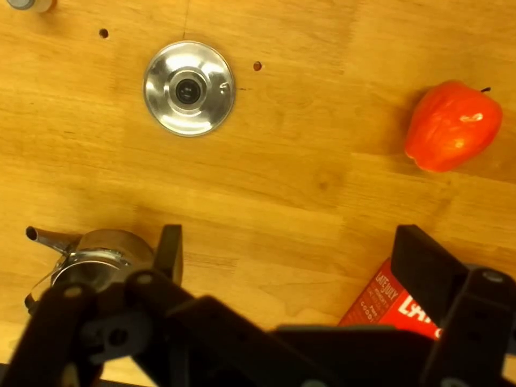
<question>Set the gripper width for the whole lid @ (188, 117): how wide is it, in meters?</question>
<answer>0.093 meters</answer>
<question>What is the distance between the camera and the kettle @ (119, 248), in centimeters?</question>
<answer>42.4 centimeters</answer>
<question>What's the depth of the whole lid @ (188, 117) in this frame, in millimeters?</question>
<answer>407 millimeters</answer>
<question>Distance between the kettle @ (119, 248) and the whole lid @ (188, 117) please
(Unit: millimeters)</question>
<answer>157 millimeters</answer>
